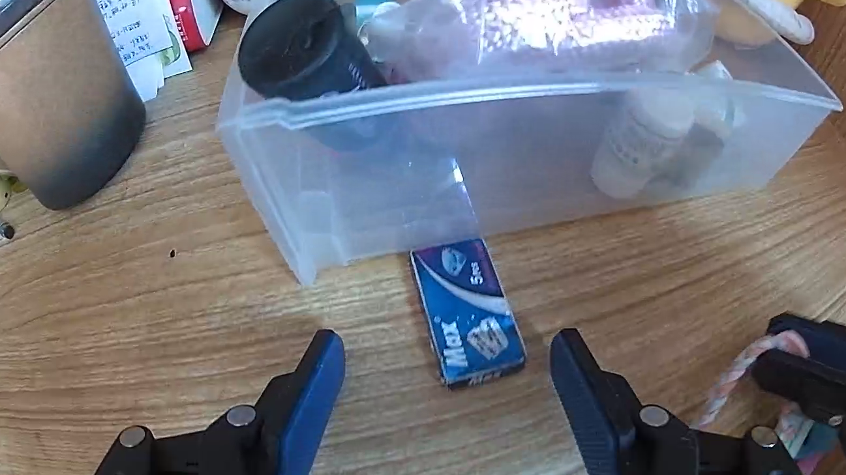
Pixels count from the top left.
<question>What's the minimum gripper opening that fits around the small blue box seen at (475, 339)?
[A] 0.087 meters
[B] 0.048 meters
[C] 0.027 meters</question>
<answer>[C]</answer>
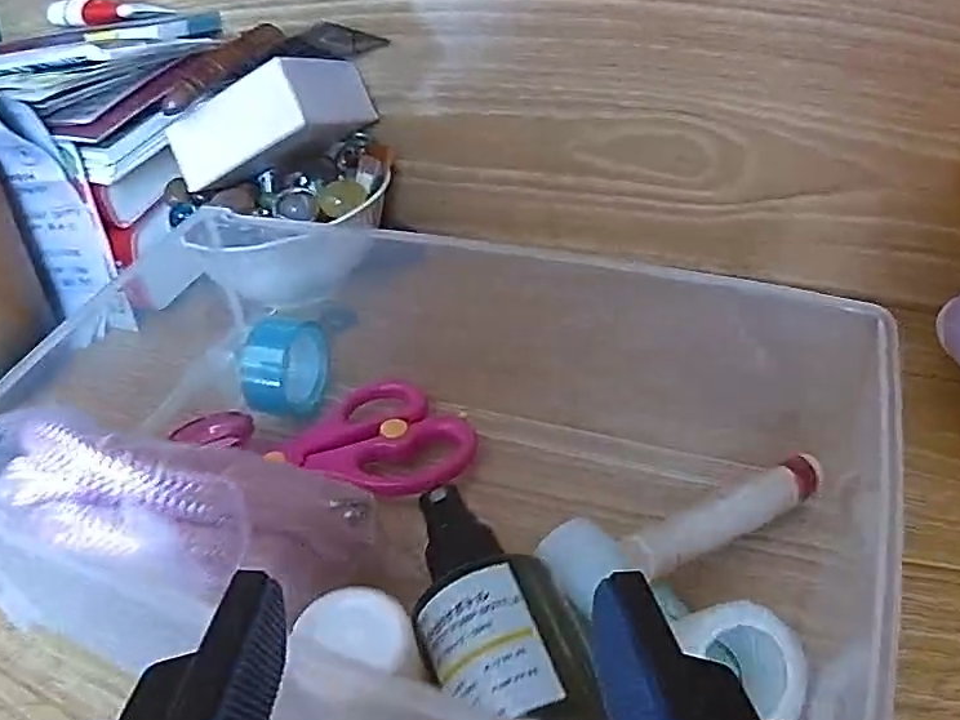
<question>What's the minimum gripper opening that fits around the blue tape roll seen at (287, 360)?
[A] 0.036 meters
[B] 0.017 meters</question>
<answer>[A]</answer>
